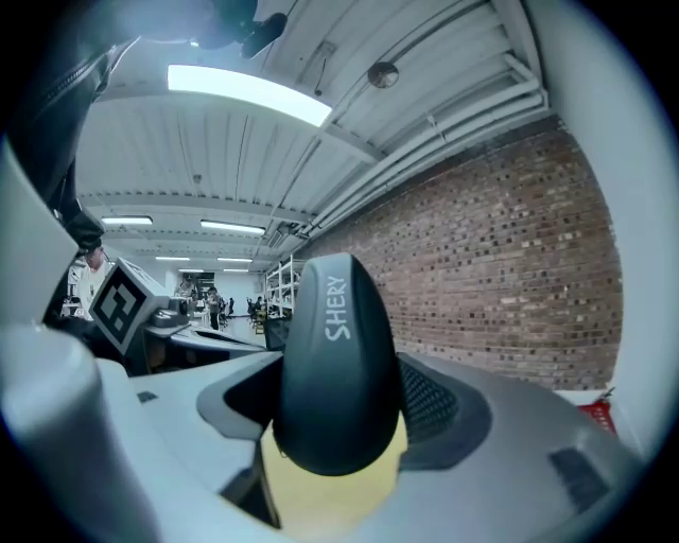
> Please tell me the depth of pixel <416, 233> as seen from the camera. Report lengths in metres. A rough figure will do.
1.63 metres
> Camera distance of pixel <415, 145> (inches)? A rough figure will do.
45 inches
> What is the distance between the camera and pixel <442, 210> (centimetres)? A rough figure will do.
138 centimetres
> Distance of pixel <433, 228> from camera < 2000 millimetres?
yes
